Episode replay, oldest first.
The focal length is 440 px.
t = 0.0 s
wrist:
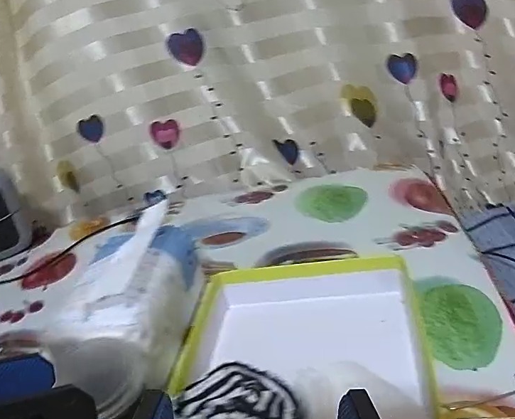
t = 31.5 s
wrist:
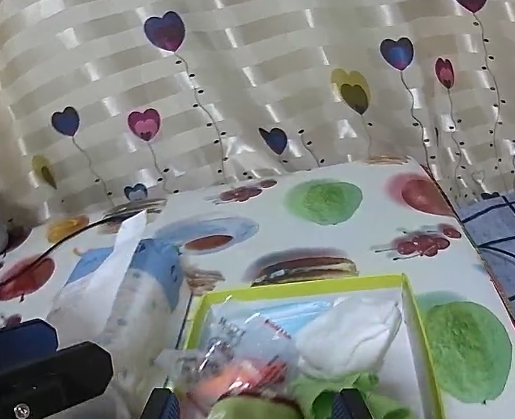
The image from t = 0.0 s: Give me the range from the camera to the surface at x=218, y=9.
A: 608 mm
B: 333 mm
A: 608 mm
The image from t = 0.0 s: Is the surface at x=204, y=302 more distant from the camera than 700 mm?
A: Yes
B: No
B: No
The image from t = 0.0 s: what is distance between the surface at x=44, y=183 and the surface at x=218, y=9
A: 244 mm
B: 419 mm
B: 419 mm
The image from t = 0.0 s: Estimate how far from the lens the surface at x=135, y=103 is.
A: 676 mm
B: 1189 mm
A: 676 mm
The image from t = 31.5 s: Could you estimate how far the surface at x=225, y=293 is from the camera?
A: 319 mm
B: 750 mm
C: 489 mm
A: 319 mm
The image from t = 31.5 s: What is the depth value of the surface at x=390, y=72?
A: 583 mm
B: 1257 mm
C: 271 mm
A: 583 mm
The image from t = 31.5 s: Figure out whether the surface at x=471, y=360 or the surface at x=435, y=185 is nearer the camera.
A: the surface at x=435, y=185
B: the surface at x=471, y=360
B: the surface at x=471, y=360
